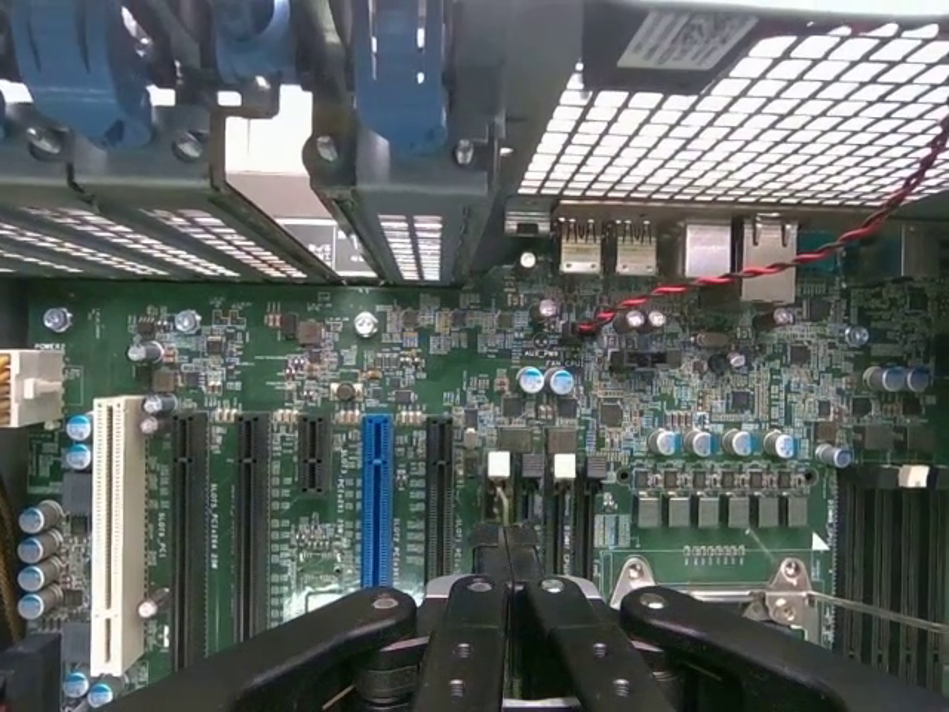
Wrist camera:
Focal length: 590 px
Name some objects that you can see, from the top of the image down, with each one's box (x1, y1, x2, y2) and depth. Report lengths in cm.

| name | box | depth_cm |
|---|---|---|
| blue plastic latch | [12, 0, 153, 148] | 7.1 |
| blue plastic latch | [353, 0, 446, 154] | 7.5 |
| blue plastic latch | [212, 0, 295, 85] | 7.6 |
| silver cylindrical capacitor | [126, 341, 165, 365] | 18.1 |
| silver cylindrical capacitor | [863, 366, 906, 393] | 20.0 |
| white PCI slot | [90, 396, 147, 676] | 17.9 |
| black memory slot | [169, 412, 209, 670] | 18.8 |
| black memory slot | [233, 412, 270, 642] | 18.9 |
| blue expansion slot | [360, 414, 393, 587] | 18.7 |
| black memory slot | [424, 417, 455, 581] | 18.8 |
| silver cylindrical capacitor | [647, 429, 676, 457] | 19.4 |
| silver cylindrical capacitor | [722, 429, 753, 457] | 19.5 |
| silver cylindrical capacitor | [684, 429, 712, 458] | 19.4 |
| silver cylindrical capacitor | [764, 430, 795, 460] | 19.5 |
| silver cylindrical capacitor | [814, 442, 854, 469] | 19.7 |
| silver cylindrical capacitor | [18, 500, 64, 534] | 18.4 |
| silver cylindrical capacitor | [16, 530, 64, 565] | 18.2 |
| silver cylindrical capacitor | [18, 556, 65, 593] | 18.3 |
| silver cylindrical capacitor | [16, 584, 64, 622] | 18.3 |

